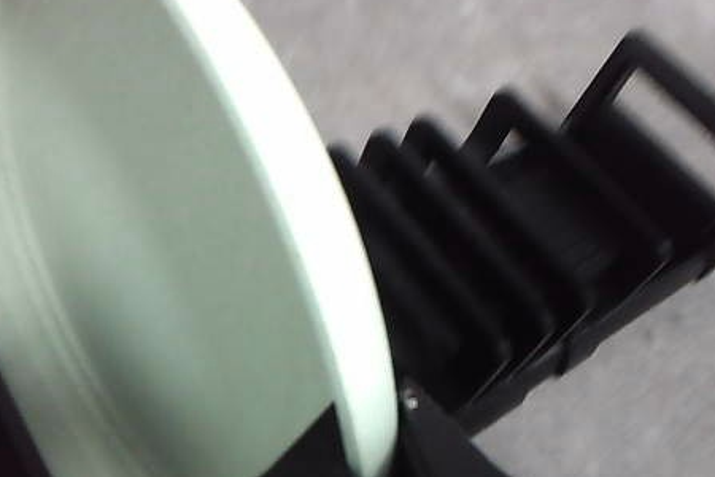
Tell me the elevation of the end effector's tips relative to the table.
I'd estimate 16.2 cm.

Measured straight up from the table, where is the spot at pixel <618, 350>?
Its height is 0.0 cm.

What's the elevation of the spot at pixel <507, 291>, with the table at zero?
Its height is 7.4 cm.

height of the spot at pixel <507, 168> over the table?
Its height is 5.0 cm.

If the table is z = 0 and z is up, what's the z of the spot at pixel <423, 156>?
It's 6.9 cm up.

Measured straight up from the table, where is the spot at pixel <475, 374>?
It's 5.7 cm up.

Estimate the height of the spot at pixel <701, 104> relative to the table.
Its height is 7.0 cm.

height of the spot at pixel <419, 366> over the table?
Its height is 3.4 cm.

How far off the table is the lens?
It's 27.4 cm up.

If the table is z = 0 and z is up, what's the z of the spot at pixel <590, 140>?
It's 2.1 cm up.

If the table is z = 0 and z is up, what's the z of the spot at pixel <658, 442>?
It's 0.0 cm up.

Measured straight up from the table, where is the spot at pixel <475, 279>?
It's 7.0 cm up.

